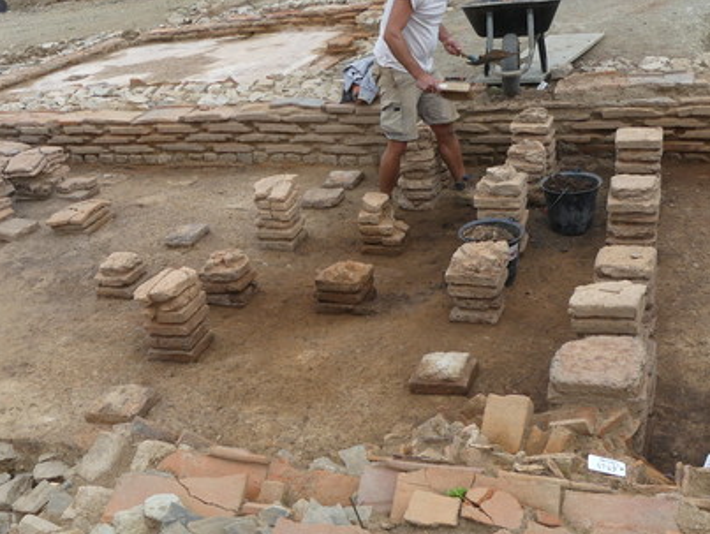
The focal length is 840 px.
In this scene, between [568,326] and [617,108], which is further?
[617,108]

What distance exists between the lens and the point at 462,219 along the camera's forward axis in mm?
6295

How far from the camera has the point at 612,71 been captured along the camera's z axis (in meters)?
6.84

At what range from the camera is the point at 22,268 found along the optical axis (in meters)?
6.54

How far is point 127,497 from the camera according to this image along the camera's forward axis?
3429mm

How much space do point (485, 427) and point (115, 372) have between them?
2379 millimetres

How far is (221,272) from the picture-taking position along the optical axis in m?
5.45

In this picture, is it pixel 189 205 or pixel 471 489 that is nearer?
pixel 471 489

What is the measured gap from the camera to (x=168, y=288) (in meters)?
4.87

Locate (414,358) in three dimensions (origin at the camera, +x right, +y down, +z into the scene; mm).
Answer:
(331, 510, 4692)

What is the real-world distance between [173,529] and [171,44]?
31.4 ft

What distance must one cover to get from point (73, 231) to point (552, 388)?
460 centimetres

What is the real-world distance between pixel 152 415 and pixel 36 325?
1613 millimetres

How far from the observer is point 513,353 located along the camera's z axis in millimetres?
4645

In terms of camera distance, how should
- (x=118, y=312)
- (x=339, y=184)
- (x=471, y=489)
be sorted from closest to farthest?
(x=471, y=489) → (x=118, y=312) → (x=339, y=184)

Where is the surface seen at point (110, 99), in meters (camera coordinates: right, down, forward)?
(-2.63, -1.79, 9.04)

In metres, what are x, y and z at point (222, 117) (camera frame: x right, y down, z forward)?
(-1.22, -1.38, 7.81)

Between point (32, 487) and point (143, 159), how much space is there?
4.58 m

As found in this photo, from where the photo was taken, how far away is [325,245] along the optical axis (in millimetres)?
6265

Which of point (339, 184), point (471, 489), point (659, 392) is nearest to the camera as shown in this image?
point (471, 489)

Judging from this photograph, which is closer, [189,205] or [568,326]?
[568,326]

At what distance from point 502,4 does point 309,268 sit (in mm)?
2413

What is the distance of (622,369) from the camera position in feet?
12.5
